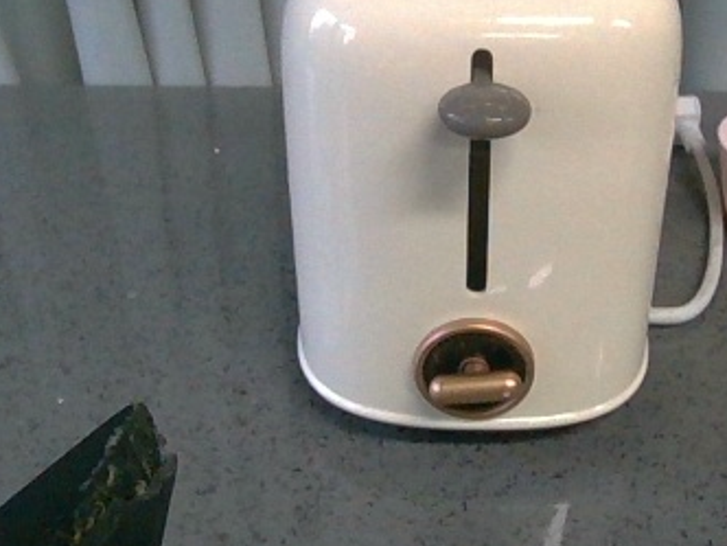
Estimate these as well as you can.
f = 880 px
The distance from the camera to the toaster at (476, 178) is 24.8 centimeters.
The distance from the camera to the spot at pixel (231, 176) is 50.8 centimeters.
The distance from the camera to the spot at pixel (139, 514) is 9.4 centimeters.
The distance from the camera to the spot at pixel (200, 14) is 61.5 centimeters.
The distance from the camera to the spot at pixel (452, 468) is 30.6 centimeters.
